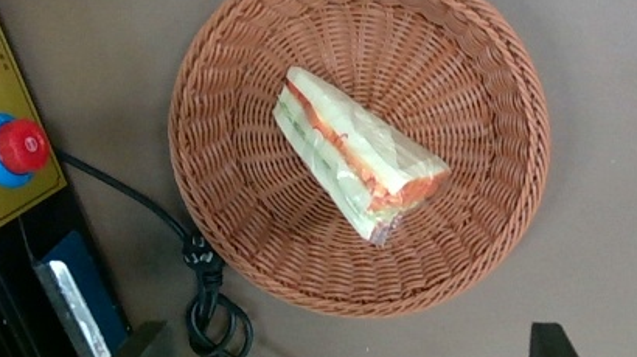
Aligning the TCP with the round reddish-brown basket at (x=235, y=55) requires a shift to the left.
With the gripper as reference, the sandwich sits to the left.
The red button lies roughly 16.6 inches from the fingertips.
On the wrist cam picture, the round reddish-brown basket is away from where the fingers aim, vertically, by 2.6 inches up.
Looking down the gripper's axis, the fingertips are behind the round reddish-brown basket by 12.8 inches.
Depth-wise, along the approach, the sandwich lies in front of the fingers by 10.0 inches.
